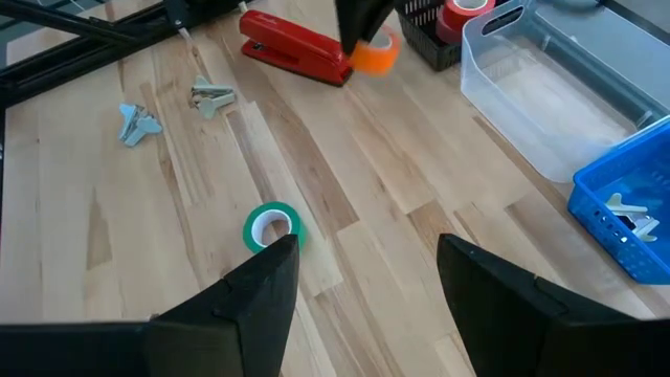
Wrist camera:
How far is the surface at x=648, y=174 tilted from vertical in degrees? 87
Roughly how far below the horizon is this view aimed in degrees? 61
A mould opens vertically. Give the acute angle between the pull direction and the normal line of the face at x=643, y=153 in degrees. 78
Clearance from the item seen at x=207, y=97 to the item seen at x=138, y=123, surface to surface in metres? 0.057
